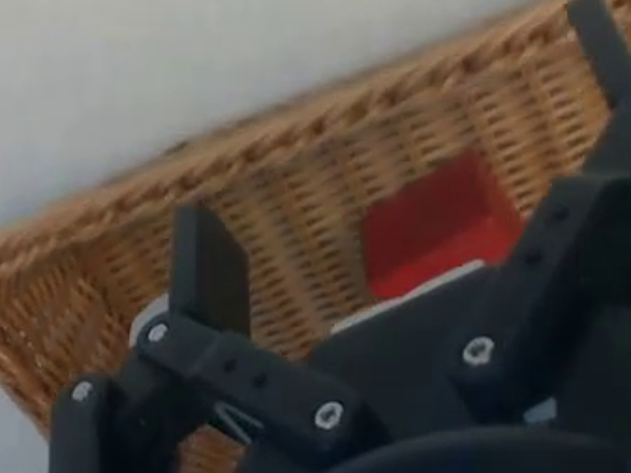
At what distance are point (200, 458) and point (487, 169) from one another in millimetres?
178

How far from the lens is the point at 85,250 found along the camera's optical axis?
44.5 cm

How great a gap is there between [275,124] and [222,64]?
6.2 centimetres

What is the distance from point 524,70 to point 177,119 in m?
0.128

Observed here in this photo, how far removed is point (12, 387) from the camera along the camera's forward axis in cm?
41.5

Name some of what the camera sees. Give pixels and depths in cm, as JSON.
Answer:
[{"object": "cube", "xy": [438, 233], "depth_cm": 39.9}, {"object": "basket", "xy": [72, 288], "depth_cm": 44.5}]

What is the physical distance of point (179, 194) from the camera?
37.7cm

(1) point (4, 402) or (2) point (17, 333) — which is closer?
(2) point (17, 333)

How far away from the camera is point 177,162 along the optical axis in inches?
14.73

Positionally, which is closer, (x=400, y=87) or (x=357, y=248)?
(x=400, y=87)

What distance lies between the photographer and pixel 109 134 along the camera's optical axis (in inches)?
17.07

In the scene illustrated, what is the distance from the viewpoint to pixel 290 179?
17.01 inches

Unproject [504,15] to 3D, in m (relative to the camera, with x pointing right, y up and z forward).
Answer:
(0.066, 0.077, 0.410)

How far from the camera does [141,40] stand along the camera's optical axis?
0.413 meters

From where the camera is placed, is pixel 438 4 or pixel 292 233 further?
pixel 292 233

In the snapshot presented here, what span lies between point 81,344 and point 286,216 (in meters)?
0.095

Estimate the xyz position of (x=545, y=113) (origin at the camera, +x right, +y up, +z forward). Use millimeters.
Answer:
(83, 44, 422)

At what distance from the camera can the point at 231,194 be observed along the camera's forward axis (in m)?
0.434
